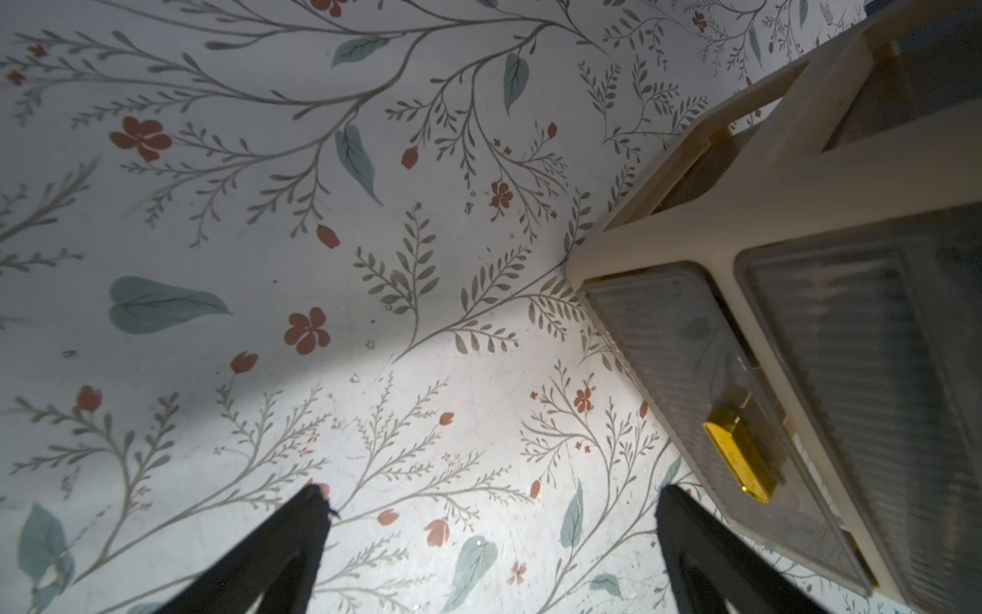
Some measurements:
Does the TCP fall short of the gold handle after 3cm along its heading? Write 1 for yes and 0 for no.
1

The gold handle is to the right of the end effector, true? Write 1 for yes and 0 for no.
1

